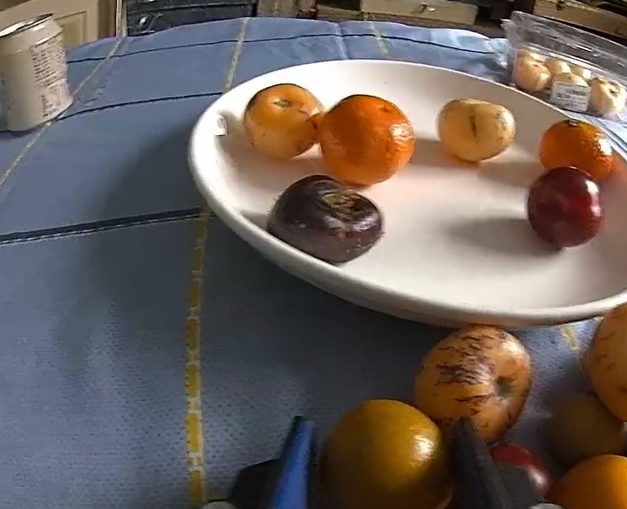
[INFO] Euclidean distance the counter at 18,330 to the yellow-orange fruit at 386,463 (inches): 6.5
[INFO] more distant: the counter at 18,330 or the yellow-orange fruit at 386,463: counter
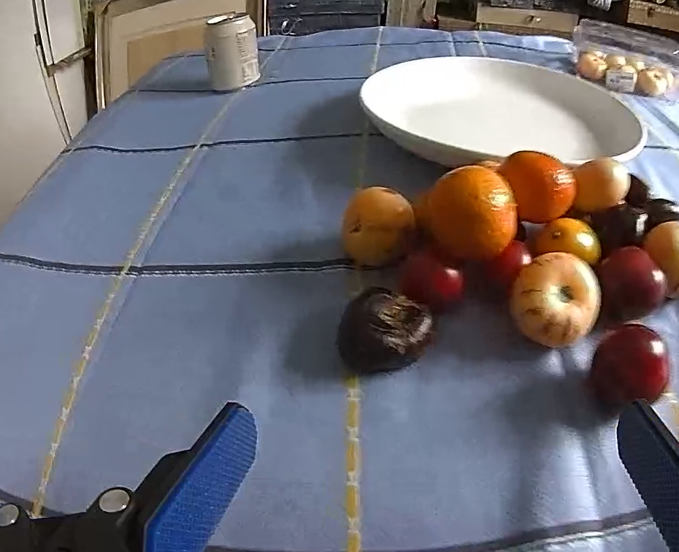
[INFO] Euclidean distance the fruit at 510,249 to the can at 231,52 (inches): 16.4
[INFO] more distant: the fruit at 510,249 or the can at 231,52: can
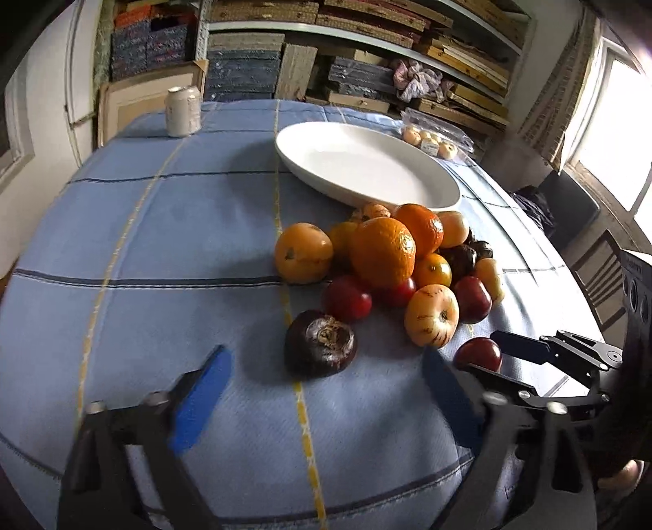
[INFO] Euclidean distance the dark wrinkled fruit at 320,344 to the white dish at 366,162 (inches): 11.9
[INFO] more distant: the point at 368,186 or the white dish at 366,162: white dish at 366,162
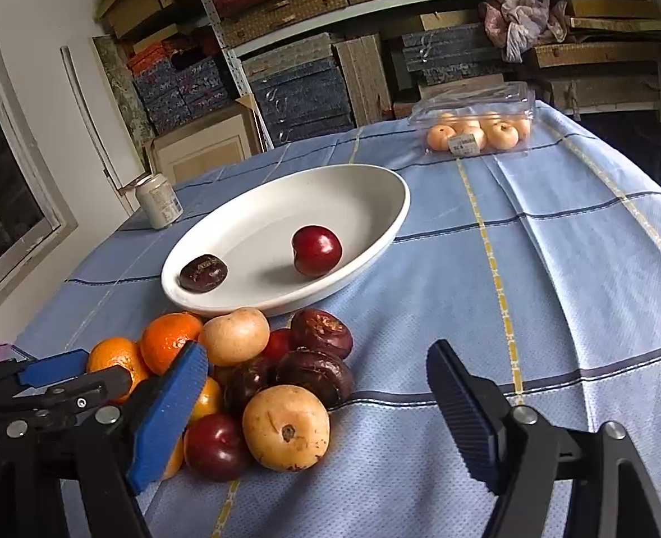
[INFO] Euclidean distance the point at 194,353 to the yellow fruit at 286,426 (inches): 2.8
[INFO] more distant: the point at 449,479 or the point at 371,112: point at 371,112
